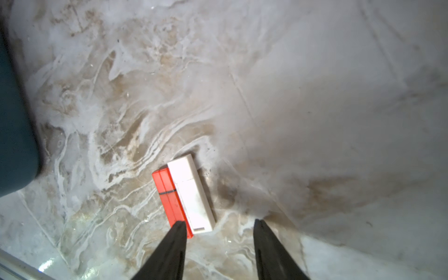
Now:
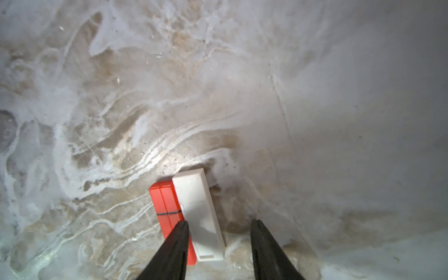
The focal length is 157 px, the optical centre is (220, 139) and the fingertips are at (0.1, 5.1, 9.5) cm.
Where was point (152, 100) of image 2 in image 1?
[150, 106]
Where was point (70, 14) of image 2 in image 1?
[96, 55]
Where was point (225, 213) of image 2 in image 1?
[212, 191]
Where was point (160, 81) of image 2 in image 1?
[155, 91]
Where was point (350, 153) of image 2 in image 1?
[304, 127]
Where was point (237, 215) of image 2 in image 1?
[222, 192]
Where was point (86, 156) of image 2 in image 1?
[109, 154]
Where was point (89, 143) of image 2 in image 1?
[111, 144]
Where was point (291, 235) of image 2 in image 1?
[268, 207]
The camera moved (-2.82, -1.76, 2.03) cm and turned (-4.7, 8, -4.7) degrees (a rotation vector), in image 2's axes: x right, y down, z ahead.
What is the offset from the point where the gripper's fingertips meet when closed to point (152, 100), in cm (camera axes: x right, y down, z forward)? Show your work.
In image 1: (150, 106)
Lens distortion: small
Corrected for the turn = (150, 106) rotated by (4.7, -8, 4.7) degrees = (124, 82)
Shift in x = 124 − 152 = -28 px
Pixels from centre = 124 − 220 = -96 px
Depth = (focal length × move right − pixels from centre × move ahead) / shift = (157 × (-2.82) − (-96) × 2.03) / (-28) = (-442.74 − (-194.88)) / (-28) = -247.86 / (-28) = 8.9 cm
Right of the camera ≈ -3.9 cm
Down from the camera ≈ -2.0 cm
Offset = (right, down, depth) − fingertips = (-3.9, -2.0, 8.9) − (0.1, 5.1, 9.5) = (-4.0, -7.1, -0.6) cm
Between the fingers? no
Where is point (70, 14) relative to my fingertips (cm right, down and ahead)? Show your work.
In image 1: (96, 55)
Lens distortion: small, but non-square pixels can throw off triangulation
Depth ≈ 8.4 cm
Right of the camera ≈ -8.1 cm
Down from the camera ≈ -6.3 cm
Offset = (right, down, depth) − fingertips = (-8.1, -6.3, 8.4) − (0.1, 5.1, 9.5) = (-8.2, -11.4, -1.1) cm
Between the fingers? no
